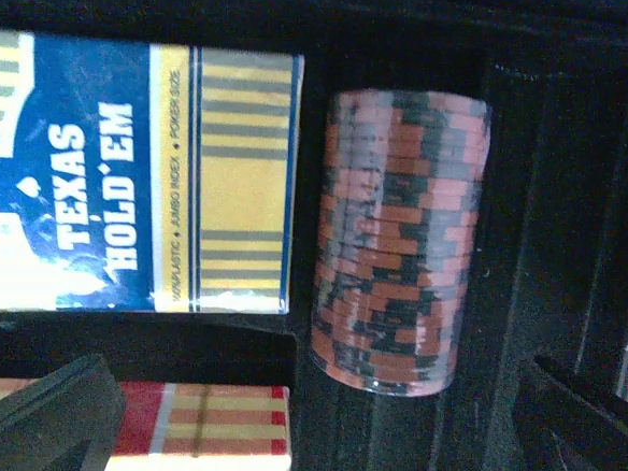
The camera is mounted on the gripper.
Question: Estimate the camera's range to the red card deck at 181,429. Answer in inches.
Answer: About 3.9 inches.

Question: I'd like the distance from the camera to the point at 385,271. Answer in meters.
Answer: 0.095 meters.

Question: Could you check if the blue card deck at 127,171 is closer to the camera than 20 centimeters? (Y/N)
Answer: Y

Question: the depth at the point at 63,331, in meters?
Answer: Roughly 0.121 meters from the viewpoint.

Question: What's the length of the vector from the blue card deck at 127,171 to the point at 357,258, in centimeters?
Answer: Roughly 5.7 centimeters.

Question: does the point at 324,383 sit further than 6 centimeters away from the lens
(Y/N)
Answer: Y

